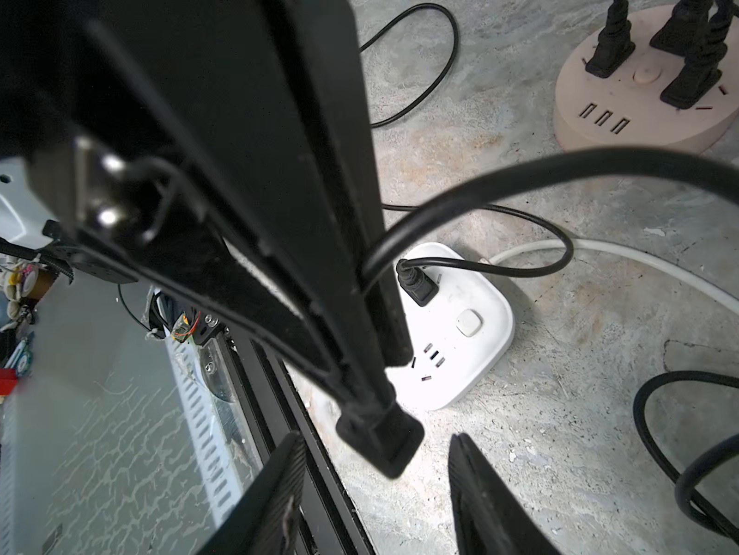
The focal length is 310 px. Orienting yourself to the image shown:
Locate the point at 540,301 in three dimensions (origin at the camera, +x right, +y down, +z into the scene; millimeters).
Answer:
(124, 16, 226)

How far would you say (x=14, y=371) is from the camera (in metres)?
0.557

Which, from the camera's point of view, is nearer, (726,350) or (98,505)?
(726,350)

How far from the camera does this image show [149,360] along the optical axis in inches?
15.75

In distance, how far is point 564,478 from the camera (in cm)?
19.3

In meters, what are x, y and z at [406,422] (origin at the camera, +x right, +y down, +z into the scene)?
(0.011, 0.040, 0.092)

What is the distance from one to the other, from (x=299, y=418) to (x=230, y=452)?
0.276ft

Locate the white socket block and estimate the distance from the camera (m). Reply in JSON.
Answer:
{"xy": [472, 346], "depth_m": 0.209}

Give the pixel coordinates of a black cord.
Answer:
(544, 168)

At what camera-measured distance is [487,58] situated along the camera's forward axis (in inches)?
11.96

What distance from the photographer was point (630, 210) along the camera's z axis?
0.217m

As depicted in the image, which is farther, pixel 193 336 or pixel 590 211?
pixel 193 336

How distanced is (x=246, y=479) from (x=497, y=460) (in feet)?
0.722

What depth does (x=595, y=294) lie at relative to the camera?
213 millimetres

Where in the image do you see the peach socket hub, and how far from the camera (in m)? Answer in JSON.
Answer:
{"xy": [649, 110], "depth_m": 0.202}

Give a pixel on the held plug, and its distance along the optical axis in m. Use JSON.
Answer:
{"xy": [392, 449], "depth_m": 0.090}

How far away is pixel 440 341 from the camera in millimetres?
219

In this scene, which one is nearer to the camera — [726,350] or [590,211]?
[726,350]

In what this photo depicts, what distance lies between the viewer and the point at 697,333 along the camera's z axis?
18.5cm

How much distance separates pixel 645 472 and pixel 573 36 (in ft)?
1.038

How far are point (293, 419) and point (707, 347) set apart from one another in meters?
0.303
